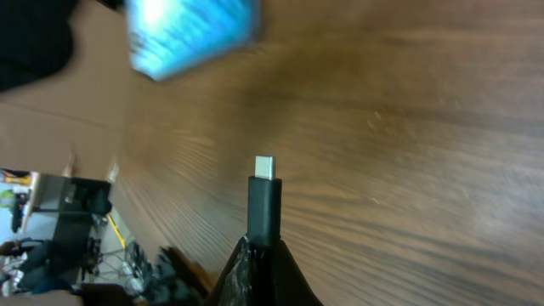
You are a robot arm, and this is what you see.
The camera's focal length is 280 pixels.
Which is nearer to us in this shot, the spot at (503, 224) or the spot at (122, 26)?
the spot at (503, 224)
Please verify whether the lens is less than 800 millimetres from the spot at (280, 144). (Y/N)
Y
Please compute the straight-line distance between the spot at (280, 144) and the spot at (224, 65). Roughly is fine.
212 millimetres
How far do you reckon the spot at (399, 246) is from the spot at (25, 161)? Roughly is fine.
805 millimetres
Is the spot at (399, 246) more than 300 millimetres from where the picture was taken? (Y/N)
N
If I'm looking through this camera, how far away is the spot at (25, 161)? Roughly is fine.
647 millimetres
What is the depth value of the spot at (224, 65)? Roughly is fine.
475 millimetres
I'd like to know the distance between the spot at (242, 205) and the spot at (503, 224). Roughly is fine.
273 millimetres
